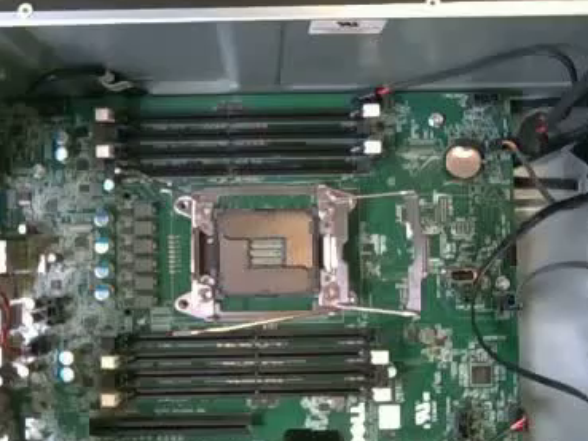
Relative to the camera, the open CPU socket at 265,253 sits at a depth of 36 centimetres.
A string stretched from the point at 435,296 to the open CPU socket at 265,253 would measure 10 centimetres.
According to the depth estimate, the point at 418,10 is 21 centimetres from the camera.
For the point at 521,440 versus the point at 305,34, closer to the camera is the point at 305,34.
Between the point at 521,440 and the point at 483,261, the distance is 11 centimetres.
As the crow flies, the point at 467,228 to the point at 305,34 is 16 centimetres.
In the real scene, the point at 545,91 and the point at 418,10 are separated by 18 centimetres, point to point.
